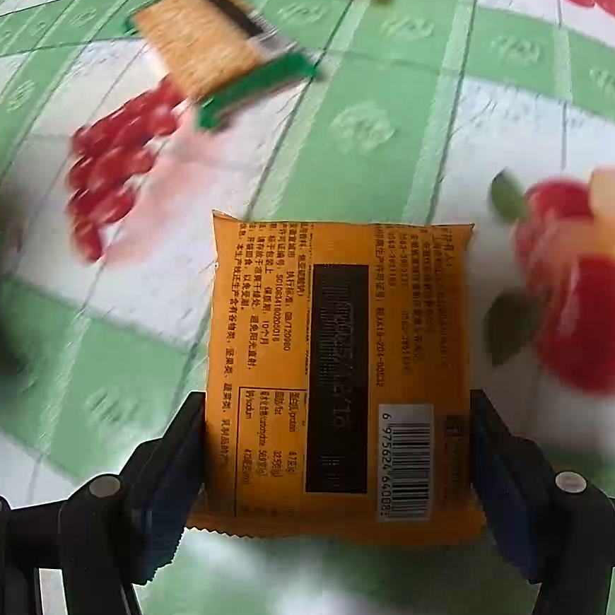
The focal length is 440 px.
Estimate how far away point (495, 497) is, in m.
0.080
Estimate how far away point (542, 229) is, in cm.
13.2
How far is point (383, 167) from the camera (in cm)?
14.4
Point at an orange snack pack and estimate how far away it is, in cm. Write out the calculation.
Pixel: (336, 399)
Endpoints: (209, 375), (467, 386)
Apparent size = sqrt((467 - 209)^2 + (386 - 375)^2) = 258 px
Actual size: about 6.3 cm
Distance = focal length * actual size / apparent size = 440 * 6.3 / 258 = 10.7 cm
